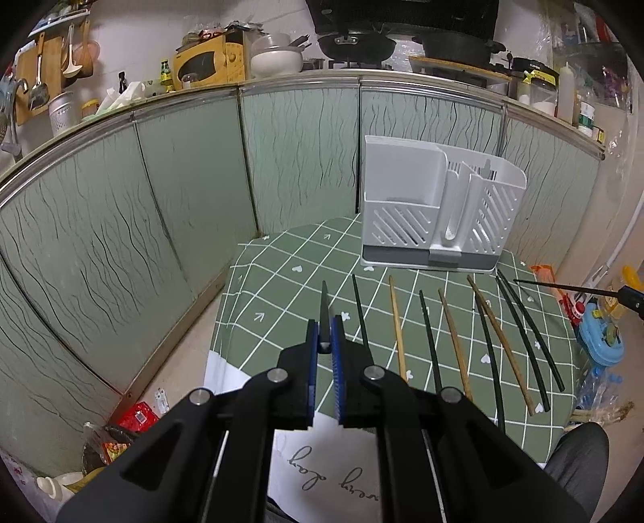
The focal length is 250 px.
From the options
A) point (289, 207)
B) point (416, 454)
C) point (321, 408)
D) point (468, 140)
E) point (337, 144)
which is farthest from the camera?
point (289, 207)

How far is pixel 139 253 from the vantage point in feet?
1.811

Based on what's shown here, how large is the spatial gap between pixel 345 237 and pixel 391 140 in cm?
19.4

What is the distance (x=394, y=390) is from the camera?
69 millimetres

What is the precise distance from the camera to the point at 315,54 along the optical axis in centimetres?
87.1

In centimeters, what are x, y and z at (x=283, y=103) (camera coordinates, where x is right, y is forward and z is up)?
(-13.2, 70.6, 56.3)

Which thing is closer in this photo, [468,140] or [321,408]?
[321,408]

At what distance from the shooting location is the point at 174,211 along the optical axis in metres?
0.645

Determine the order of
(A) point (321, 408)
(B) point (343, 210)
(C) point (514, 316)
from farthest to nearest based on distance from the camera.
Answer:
(B) point (343, 210) > (C) point (514, 316) > (A) point (321, 408)

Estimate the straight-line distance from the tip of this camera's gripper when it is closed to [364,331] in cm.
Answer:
17.1

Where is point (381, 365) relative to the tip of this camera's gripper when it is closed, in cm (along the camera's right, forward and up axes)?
(6.7, 12.6, -7.4)

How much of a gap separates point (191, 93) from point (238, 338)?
730mm

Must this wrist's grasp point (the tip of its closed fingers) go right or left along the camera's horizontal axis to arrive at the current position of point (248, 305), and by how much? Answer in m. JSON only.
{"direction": "left", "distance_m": 0.099}

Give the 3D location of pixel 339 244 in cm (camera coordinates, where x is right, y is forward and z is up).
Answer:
(3.1, 42.7, 4.0)

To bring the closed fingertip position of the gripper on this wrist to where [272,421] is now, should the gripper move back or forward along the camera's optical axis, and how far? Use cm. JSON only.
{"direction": "back", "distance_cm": 6.7}

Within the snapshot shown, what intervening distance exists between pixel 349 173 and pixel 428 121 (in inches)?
12.86

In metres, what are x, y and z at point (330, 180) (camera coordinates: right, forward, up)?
(0.031, 0.846, 0.312)

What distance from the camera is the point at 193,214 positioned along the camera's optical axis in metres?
0.726

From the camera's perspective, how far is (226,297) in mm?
391

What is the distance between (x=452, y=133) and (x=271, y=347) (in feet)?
2.434

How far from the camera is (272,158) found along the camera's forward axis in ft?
2.830

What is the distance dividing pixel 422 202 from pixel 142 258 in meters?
0.696

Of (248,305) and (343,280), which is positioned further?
(343,280)

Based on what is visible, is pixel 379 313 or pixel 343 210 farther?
pixel 343 210

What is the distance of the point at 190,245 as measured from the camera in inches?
29.50

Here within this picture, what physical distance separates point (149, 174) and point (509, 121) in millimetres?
1032

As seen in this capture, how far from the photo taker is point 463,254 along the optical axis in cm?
34.3
